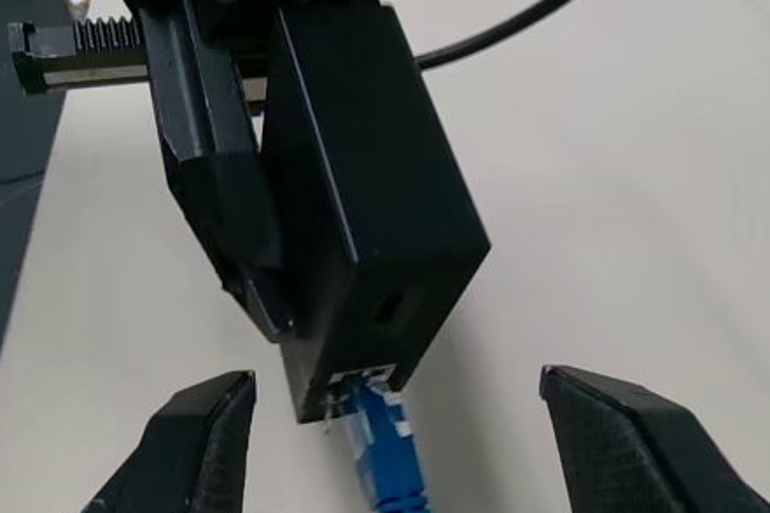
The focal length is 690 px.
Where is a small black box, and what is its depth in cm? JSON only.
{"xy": [384, 233], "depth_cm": 9.7}
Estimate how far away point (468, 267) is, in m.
0.104
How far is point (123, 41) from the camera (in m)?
0.138
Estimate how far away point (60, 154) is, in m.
0.316
